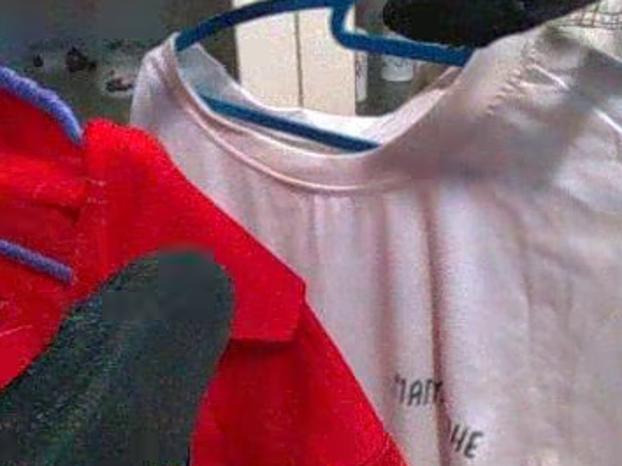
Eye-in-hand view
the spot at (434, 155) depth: 320 millimeters
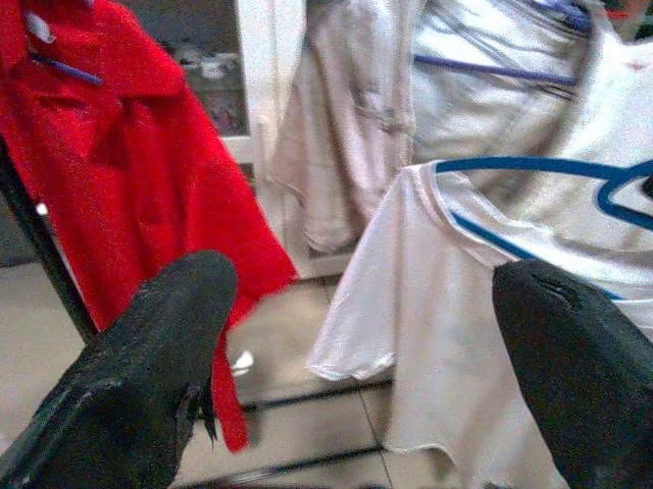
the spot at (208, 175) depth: 345 millimeters
